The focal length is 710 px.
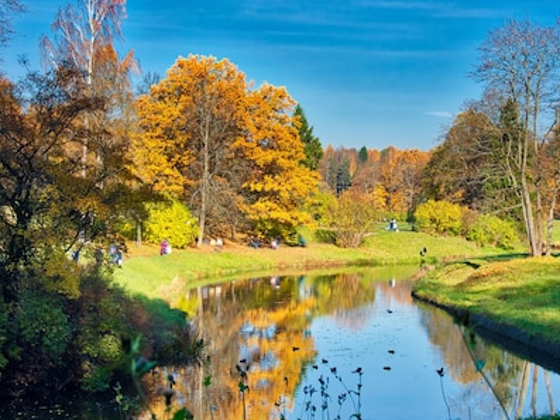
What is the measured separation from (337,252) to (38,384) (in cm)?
3073

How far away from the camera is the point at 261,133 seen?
1623 inches

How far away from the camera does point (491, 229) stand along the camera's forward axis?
5081cm

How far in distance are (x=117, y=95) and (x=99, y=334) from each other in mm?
16496

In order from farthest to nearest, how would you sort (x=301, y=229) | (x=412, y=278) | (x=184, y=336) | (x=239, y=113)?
(x=301, y=229)
(x=239, y=113)
(x=412, y=278)
(x=184, y=336)

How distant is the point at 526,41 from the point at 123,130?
1657 cm

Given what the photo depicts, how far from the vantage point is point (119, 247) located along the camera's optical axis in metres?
17.4

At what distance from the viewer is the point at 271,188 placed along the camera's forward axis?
40.5 metres

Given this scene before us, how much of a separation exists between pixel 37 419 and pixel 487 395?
8.50 metres

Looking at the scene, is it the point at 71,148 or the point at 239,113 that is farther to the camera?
the point at 239,113

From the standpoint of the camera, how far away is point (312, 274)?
36115 mm

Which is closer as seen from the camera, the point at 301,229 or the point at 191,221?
the point at 191,221

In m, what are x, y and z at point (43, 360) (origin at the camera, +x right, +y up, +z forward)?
(-4.50, -2.86, 13.60)

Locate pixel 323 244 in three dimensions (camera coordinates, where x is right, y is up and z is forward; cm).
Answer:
(285, -225, 4610)

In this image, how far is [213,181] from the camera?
127 ft

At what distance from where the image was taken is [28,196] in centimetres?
1383

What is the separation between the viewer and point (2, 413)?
12436 millimetres

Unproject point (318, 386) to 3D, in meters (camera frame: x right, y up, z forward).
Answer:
(0.72, -3.32, 13.28)

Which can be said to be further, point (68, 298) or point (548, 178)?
point (548, 178)

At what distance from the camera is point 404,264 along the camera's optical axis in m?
42.5

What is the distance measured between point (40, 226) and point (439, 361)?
9.45m

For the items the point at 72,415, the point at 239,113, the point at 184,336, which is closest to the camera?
the point at 72,415

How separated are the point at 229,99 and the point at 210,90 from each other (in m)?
1.12
